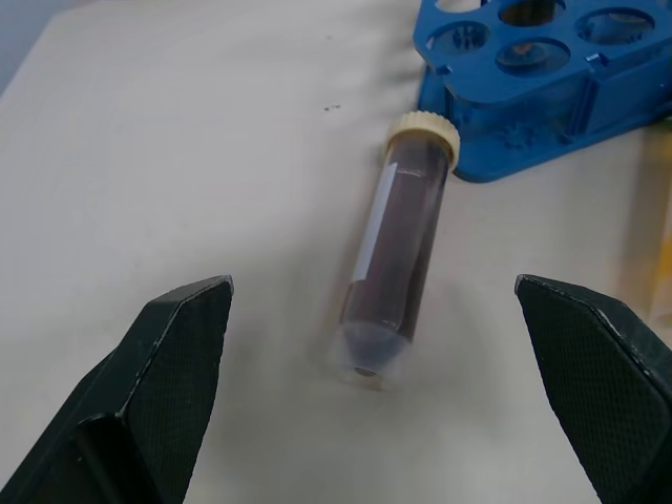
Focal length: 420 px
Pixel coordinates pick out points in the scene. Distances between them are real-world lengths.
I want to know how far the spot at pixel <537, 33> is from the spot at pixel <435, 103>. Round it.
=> roughly 5 cm
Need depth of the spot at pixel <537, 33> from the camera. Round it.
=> roughly 18 cm
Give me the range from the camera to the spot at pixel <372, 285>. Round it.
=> roughly 15 cm
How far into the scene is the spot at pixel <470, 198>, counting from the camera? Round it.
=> roughly 19 cm
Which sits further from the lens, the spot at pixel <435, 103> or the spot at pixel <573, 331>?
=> the spot at pixel <435, 103>
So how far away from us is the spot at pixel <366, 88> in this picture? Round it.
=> roughly 24 cm
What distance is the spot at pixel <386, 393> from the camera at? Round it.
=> roughly 14 cm
